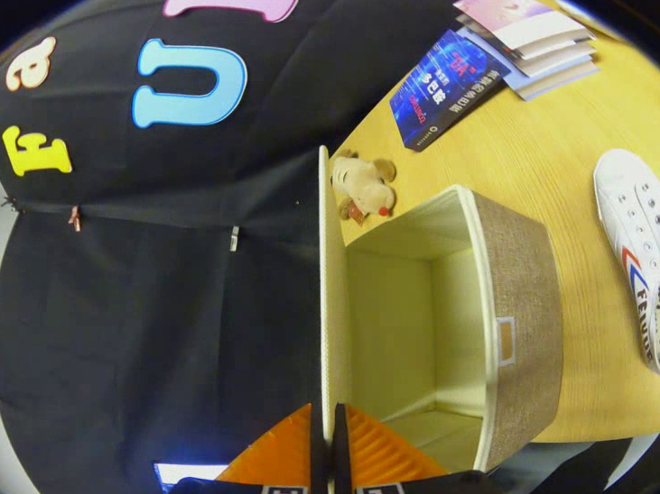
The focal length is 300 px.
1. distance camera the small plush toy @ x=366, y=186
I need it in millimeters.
589 mm
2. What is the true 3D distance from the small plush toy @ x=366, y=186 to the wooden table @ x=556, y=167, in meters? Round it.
0.37 m
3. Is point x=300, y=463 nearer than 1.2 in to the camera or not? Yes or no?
no
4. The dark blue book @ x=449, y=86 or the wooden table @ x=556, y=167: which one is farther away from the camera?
the dark blue book
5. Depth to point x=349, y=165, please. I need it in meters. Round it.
0.65 m
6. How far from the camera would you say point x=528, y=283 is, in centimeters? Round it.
22 cm
